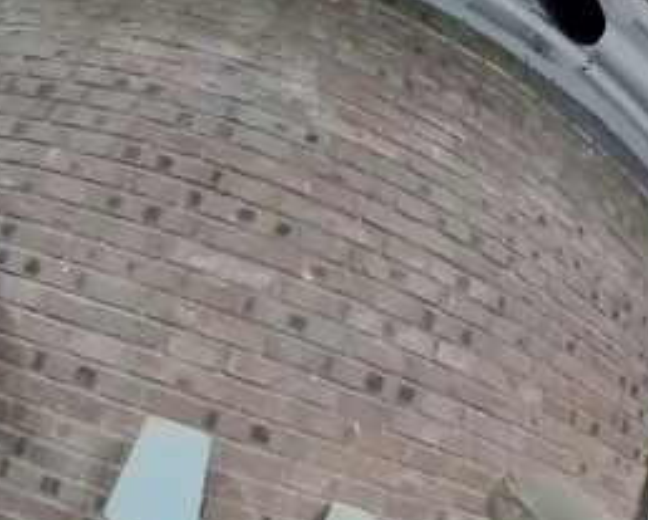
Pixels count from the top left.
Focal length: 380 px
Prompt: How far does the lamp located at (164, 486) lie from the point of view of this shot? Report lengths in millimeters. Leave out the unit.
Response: 452

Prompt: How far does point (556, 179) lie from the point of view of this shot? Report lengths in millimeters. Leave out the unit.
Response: 1191

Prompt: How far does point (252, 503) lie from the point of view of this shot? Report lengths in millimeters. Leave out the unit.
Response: 622

